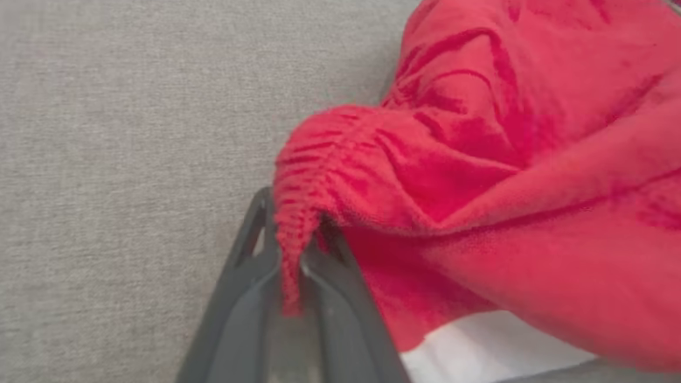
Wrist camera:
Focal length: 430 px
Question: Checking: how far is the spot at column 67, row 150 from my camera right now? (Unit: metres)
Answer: 0.156 m, roughly.

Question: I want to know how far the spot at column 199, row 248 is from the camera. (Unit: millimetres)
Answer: Looks like 150 mm.

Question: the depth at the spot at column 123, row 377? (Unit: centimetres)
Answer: Its depth is about 12.6 cm.

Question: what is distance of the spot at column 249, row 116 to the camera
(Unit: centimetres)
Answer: It's 18.6 cm away.

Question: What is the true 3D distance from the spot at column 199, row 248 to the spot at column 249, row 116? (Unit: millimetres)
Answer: They're about 65 mm apart.

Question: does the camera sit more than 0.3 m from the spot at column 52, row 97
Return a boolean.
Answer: false

